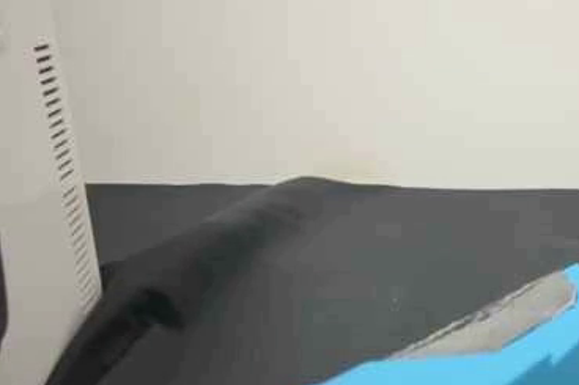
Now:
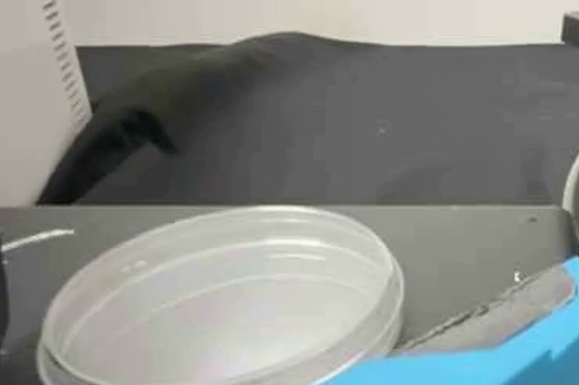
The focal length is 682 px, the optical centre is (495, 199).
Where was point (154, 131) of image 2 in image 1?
[164, 309]
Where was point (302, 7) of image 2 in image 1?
[321, 152]
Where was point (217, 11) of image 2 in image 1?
[237, 155]
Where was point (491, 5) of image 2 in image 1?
[507, 156]
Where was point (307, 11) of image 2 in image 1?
[325, 157]
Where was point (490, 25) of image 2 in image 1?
[505, 175]
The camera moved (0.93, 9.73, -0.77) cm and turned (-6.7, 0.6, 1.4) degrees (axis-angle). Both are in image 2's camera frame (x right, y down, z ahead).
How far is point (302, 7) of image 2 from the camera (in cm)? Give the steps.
Match in image 1: (321, 152)
Lens distortion: small
With the camera's turn undone = (321, 152) rotated by (6.7, -0.6, -1.4) degrees = (309, 75)
Parallax in y = 75 - 7 = 68 px
Pixels from centre = 75 - 199 = -124 px
Depth = (focal length * move down - pixels from centre * move ahead) / parallax = (682 * 9.73 - (-124) * (-0.77)) / 68 = (6635.86 - 95.48) / 68 = 6540.38 / 68 = 96.2 cm
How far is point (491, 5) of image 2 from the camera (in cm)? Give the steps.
Match in image 1: (507, 156)
Lens distortion: small
With the camera's turn undone = (507, 156) rotated by (6.7, -0.6, -1.4) degrees = (498, 75)
Parallax in y = 75 - 5 = 70 px
Pixels from centre = 75 - 199 = -124 px
Depth = (focal length * move down - pixels from centre * move ahead) / parallax = (682 * 9.73 - (-124) * (-0.77)) / 70 = (6635.86 - 95.48) / 70 = 6540.38 / 70 = 93.4 cm
